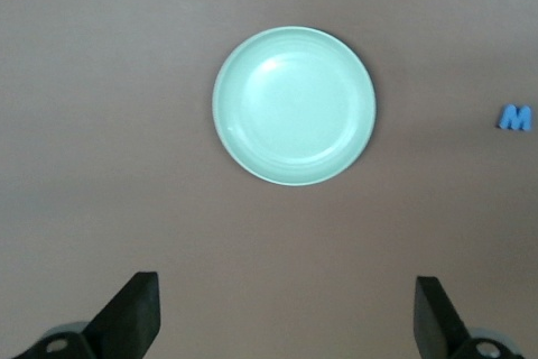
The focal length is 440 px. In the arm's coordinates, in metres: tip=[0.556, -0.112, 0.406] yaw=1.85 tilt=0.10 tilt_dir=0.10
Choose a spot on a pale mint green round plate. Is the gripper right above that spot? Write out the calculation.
Pale mint green round plate: pixel (293, 100)
Where the gripper would land: (312, 125)
Offset right in the image ≈ -0.024 m
Offset up in the image ≈ 0.032 m
Image right, in the arm's axes = (cos(yaw), sin(yaw)) = (cos(1.85), sin(1.85)) = (-0.276, 0.961)
Image up, in the arm's axes = (-sin(yaw), cos(yaw)) = (-0.961, -0.276)
Move = offset right · image right + offset up · image up = -0.024 · (-0.276, 0.961) + 0.032 · (-0.961, -0.276) = (-0.024, -0.032) m
Target = tip + move = (0.556, -0.112) + (-0.024, -0.032) = (0.532, -0.144) m
Distance to move = √((-0.024)² + (-0.032)²) = 0.040 m
Lined up (within 0.02 m)? 0.040 ≥ 0.02, so no
